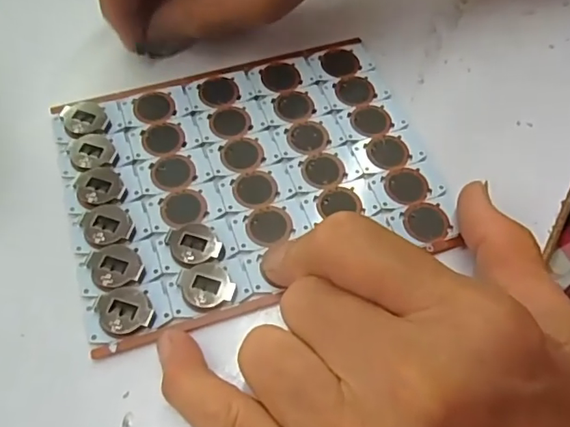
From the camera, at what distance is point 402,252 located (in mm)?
144

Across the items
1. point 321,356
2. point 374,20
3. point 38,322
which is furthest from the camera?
point 374,20

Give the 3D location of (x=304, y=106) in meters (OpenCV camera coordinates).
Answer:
(0.009, -0.049, 0.234)

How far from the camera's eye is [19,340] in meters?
0.179

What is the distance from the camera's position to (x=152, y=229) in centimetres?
20.1

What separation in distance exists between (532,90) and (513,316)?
0.164 meters

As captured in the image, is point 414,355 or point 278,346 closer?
point 414,355

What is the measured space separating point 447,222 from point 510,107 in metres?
0.075

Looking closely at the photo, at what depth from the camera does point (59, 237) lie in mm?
197

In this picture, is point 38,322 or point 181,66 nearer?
point 38,322

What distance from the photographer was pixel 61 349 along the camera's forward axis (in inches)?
7.00

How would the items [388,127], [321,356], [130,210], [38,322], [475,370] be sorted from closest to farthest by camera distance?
1. [475,370]
2. [321,356]
3. [38,322]
4. [130,210]
5. [388,127]

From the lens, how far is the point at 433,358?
12.2 cm

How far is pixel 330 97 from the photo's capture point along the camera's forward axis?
23.7 centimetres

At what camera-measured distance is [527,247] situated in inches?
7.05

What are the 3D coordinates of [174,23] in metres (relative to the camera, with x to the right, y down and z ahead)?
(-0.049, -0.084, 0.226)

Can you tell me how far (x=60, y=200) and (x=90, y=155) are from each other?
22mm

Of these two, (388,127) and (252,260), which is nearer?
(252,260)

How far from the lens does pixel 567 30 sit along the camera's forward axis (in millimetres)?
270

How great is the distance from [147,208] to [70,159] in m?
0.041

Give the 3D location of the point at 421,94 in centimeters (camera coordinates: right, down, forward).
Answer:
(6.5, -5.7, 24.5)

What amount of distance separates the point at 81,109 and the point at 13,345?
0.103 meters
